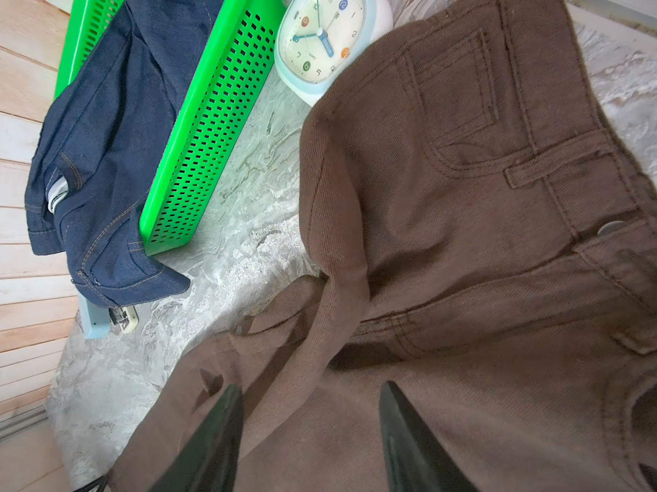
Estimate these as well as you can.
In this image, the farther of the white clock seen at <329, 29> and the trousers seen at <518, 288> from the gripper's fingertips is the white clock.
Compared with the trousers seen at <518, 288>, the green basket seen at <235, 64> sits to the left in the photo.
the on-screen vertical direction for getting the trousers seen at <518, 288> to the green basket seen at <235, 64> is up
